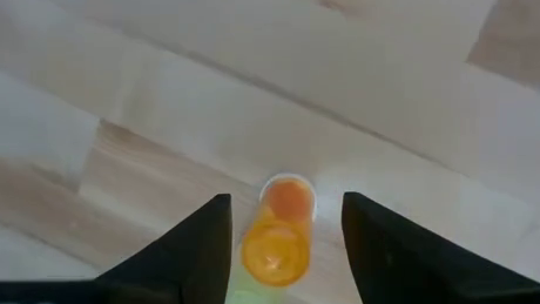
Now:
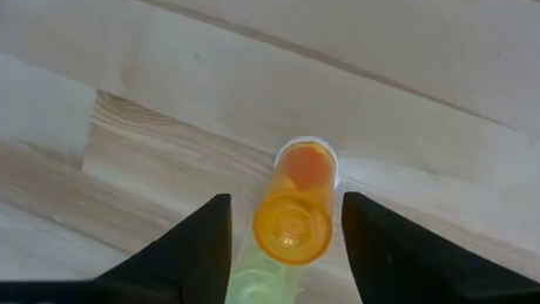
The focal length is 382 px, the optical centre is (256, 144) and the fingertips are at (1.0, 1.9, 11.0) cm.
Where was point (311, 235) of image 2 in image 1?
[291, 261]
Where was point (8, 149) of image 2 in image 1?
[9, 169]
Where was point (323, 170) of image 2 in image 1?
[303, 205]
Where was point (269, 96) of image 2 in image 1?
[258, 136]
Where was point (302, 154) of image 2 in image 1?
[285, 188]
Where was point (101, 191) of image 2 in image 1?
[94, 214]
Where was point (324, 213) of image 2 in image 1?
[303, 242]
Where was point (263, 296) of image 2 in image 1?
out of view
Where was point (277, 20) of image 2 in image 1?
[272, 70]
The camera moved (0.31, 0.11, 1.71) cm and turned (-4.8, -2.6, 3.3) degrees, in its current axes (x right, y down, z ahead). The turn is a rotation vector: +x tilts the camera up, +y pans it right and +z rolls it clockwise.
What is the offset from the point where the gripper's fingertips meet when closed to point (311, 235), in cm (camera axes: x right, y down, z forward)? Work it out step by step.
Same point in image 1: (291, 261)
Lens distortion: small
Without the rotation = (291, 261) rotated by (4.8, 2.6, -3.3) degrees = (313, 225)
Shift in y = 225 − 235 = -10 px
Pixels from centre = 225 − 144 = 81 px
Depth = (focal length × move down − pixels from centre × move ahead) ÷ shift = (382 × 0.11 − 81 × 1.71) ÷ (-10) = (42.02 − 138.51) ÷ (-10) = -96.49 ÷ (-10) = 9.6 cm
Right of the camera = (x − centre x) × depth ÷ focal length = (311 − 256) × 9.6 ÷ 382 = 1.4 cm
Down from the camera = (y − centre y) × depth ÷ focal length = (235 − 144) × 9.6 ÷ 382 = 2.3 cm
Offset = (right, down, depth) − fingertips = (1.4, 2.3, 9.6) − (1.0, 1.9, 11.0) = (0.4, 0.4, -1.4) cm
Between the fingers? yes
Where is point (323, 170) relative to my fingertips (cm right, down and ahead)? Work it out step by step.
Same point in image 1: (303, 205)
Lens distortion: small
Without the rotation = (303, 205) rotated by (4.8, 2.6, -3.3) degrees = (323, 170)
Shift in x = 323 − 323 = 0 px, too small to triangulate
Depth by eye ≈ 13.7 cm
Right of the camera = (x − centre x) × depth ÷ focal length = (323 − 256) × 13.7 ÷ 382 = 2.4 cm
Down from the camera = (y − centre y) × depth ÷ focal length = (170 − 144) × 13.7 ÷ 382 = 0.9 cm
Offset = (right, down, depth) − fingertips = (2.4, 0.9, 13.7) − (1.0, 1.9, 11.0) = (1.4, -1.0, 2.7) cm
Between the fingers? no
